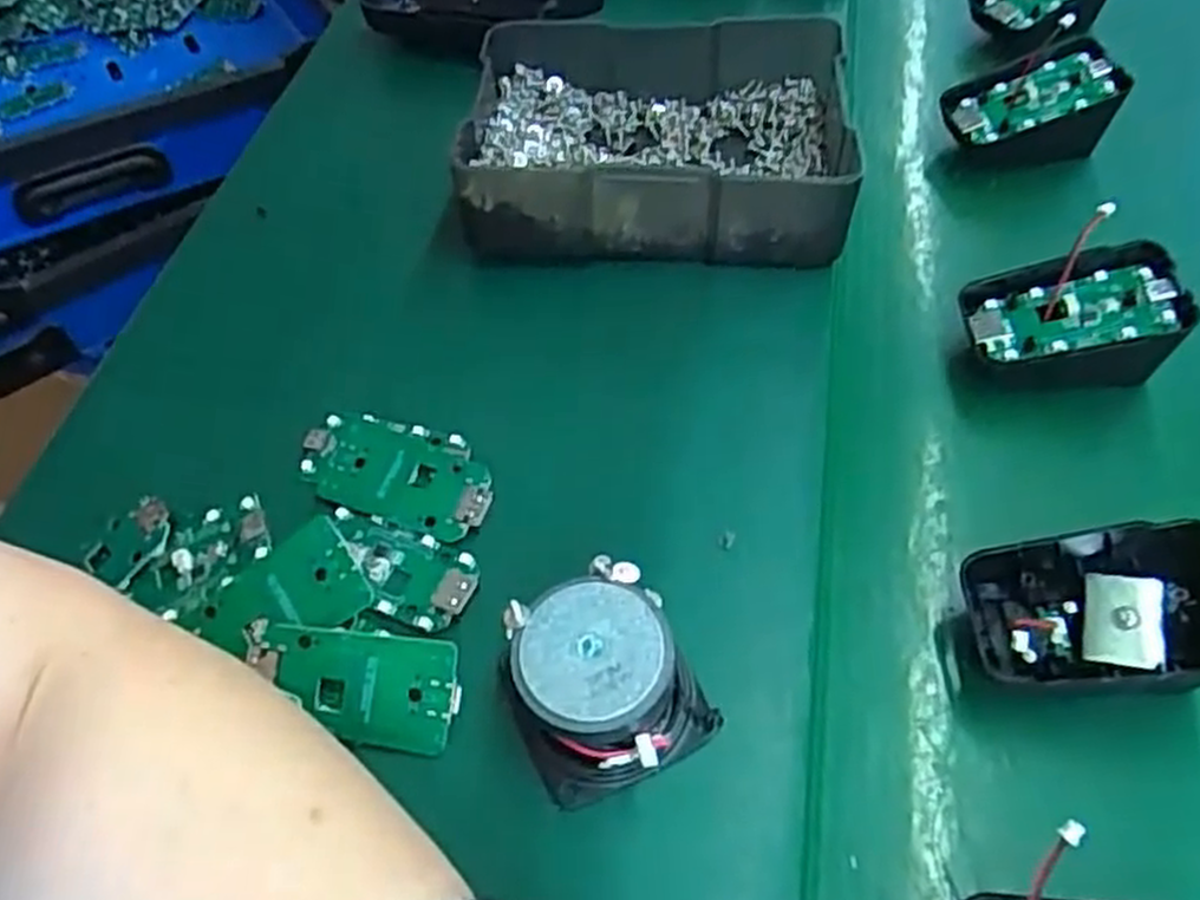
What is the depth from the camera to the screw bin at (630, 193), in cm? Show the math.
Edges: (452, 147), (859, 147)
Real size across the view ~ 18.1 cm
Size in pixels = 859 - 452 = 407 px
Focal length ~ 940 px
Depth = focal length * real size / size in pixels = 940 * 18.1 / 407 = 41.8 cm
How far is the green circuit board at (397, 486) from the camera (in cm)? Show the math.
Edges: (302, 441), (492, 503)
Real size across the view ~ 7.1 cm
Size in pixels = sqrt((492 - 302)**2 + (503 - 441)**2) = 200 px
Depth = focal length * real size / size in pixels = 940 * 7.1 / 200 = 33.4 cm
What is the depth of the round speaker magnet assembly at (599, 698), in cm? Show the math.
Edges: (550, 589), (646, 777)
Real size across the view ~ 6.0 cm
Size in pixels = sqrt((646 - 550)**2 + (777 - 589)**2) = 211 px
Depth = focal length * real size / size in pixels = 940 * 6.0 / 211 = 26.7 cm
